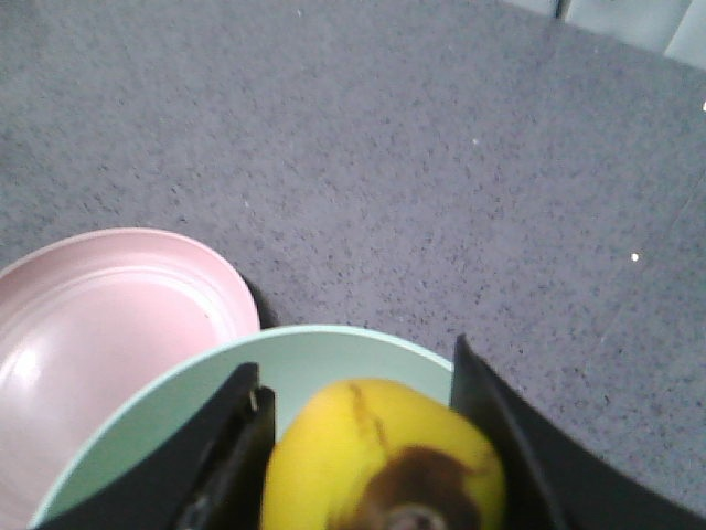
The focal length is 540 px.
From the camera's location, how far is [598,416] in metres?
0.307

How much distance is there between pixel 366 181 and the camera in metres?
0.417

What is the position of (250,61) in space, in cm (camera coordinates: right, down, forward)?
(-9.2, -17.8, 50.8)

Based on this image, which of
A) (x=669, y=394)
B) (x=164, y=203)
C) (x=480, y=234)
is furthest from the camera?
(x=164, y=203)

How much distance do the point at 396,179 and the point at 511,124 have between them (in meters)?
0.113

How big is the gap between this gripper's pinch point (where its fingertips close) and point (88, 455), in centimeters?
14.6

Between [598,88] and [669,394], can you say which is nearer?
[669,394]

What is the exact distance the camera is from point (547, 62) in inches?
19.38

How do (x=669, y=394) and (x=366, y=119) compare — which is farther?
(x=366, y=119)

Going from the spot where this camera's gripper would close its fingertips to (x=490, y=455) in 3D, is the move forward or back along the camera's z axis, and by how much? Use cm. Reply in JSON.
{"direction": "back", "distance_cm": 3.8}

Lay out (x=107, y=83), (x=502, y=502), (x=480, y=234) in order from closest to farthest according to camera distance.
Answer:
(x=502, y=502) < (x=480, y=234) < (x=107, y=83)

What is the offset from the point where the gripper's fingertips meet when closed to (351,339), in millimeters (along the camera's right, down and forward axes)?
(-2, 6, 117)

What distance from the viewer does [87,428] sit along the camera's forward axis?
31.0cm

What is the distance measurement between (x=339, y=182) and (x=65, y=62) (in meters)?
0.305

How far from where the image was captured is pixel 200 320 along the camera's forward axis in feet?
1.131

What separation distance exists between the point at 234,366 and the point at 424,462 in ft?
0.570

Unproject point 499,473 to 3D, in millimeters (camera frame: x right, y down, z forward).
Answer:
(21, 30, 75)

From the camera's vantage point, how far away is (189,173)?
426mm

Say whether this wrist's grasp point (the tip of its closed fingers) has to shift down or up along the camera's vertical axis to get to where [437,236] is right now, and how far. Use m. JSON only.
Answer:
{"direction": "up", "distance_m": 0.043}

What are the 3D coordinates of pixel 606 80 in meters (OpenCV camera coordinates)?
(0.223, -0.149, 0.475)

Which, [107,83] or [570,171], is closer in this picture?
[570,171]

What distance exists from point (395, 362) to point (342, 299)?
0.416ft

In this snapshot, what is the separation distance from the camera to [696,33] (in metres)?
0.464

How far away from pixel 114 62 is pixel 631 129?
460mm

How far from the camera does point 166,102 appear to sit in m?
0.478

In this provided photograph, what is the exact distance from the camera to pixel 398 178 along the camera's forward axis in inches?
16.42

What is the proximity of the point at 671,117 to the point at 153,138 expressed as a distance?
423mm
